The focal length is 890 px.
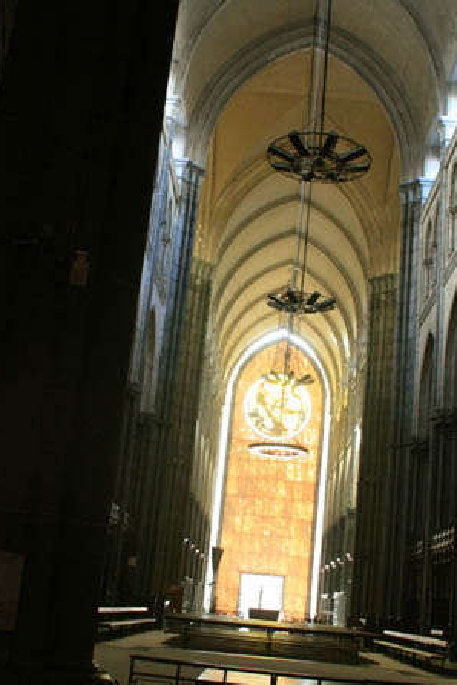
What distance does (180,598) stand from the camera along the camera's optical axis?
25.0 metres

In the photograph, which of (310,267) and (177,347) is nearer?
(177,347)

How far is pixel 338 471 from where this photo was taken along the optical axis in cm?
4331

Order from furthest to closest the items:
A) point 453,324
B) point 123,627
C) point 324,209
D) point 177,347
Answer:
1. point 324,209
2. point 177,347
3. point 453,324
4. point 123,627

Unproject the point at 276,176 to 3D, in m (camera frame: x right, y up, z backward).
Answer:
(1.83, 6.25, -33.77)

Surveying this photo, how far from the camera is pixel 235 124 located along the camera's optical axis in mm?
30335

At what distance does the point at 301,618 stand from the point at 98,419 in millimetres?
45739

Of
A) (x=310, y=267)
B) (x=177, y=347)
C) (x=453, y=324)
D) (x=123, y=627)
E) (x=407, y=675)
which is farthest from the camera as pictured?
(x=310, y=267)

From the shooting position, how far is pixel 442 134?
22.4 meters

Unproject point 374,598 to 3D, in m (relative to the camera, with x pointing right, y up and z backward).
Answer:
(3.99, -6.98, -24.03)

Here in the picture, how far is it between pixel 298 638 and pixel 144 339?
322 inches

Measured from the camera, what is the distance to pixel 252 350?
173ft

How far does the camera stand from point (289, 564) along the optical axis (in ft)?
168

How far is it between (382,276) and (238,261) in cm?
954

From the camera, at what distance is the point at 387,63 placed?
2492 cm

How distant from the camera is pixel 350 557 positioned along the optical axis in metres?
35.1

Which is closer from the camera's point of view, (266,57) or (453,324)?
(453,324)

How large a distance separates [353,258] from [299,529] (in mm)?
20696

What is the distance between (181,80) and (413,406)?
1031cm

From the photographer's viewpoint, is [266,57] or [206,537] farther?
[206,537]

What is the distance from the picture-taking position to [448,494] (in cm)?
1943

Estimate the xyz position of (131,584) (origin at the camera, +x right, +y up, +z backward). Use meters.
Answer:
(-2.39, -5.96, -21.78)

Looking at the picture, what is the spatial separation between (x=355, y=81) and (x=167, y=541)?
15394mm
